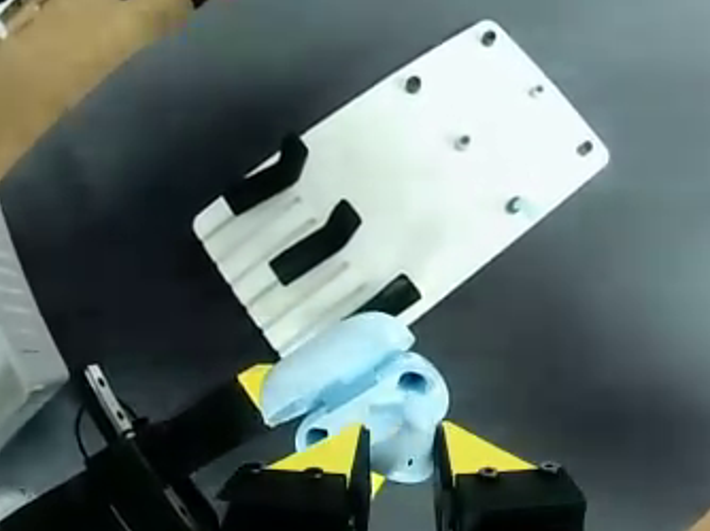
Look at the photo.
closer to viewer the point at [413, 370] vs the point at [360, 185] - The point at [413, 370]
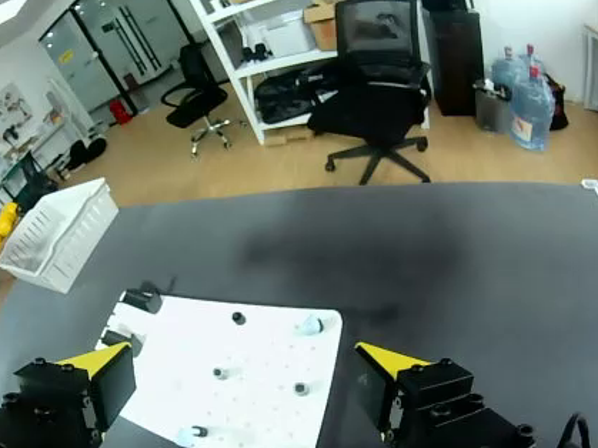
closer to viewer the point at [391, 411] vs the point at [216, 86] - The point at [391, 411]
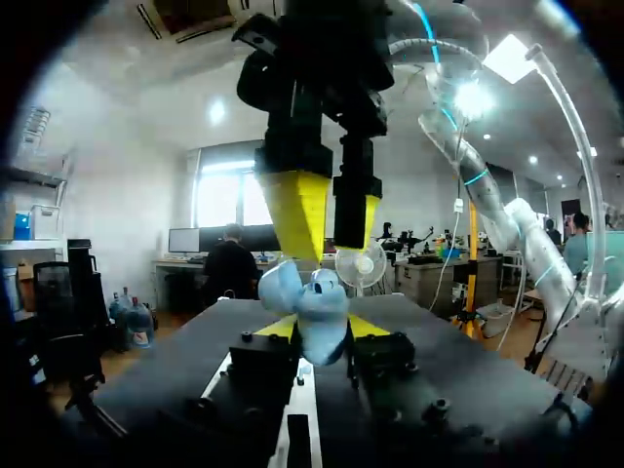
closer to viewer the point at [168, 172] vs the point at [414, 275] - The point at [414, 275]
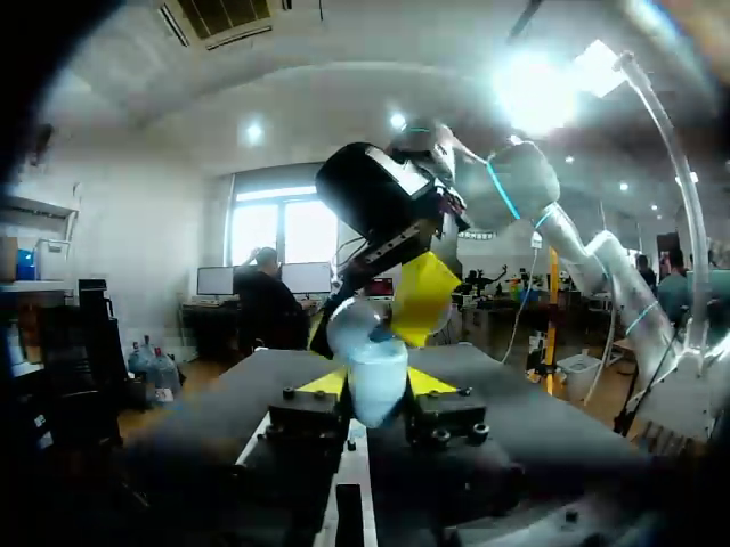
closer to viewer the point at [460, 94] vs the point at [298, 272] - The point at [460, 94]
